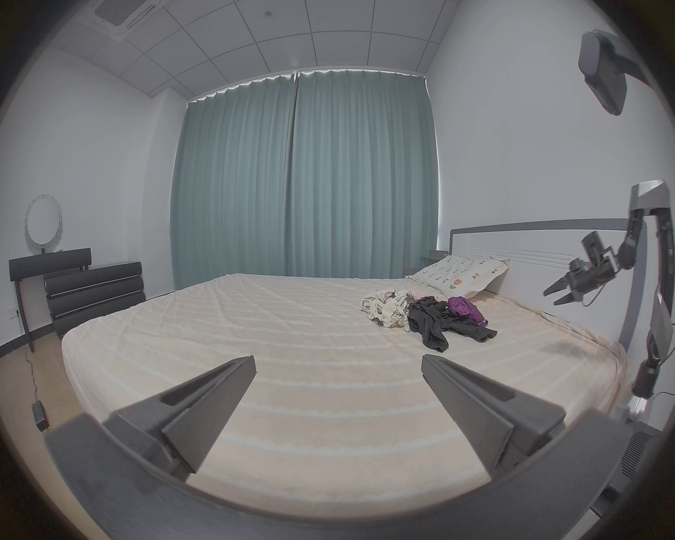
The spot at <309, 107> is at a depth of 1.64 meters.
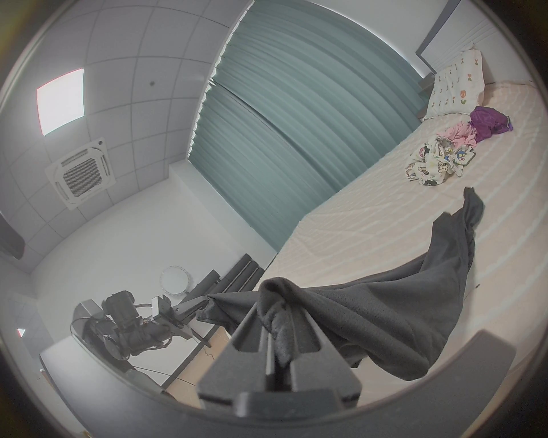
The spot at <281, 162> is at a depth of 1.94 meters.
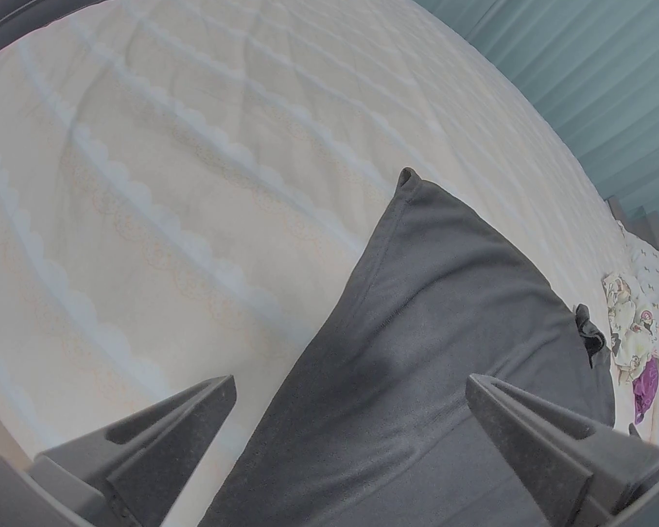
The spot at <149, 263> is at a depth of 0.14 meters.
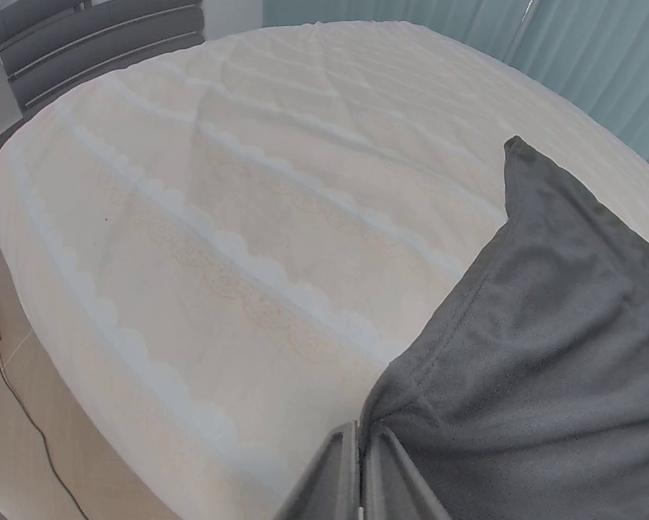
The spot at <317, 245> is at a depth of 0.17 meters.
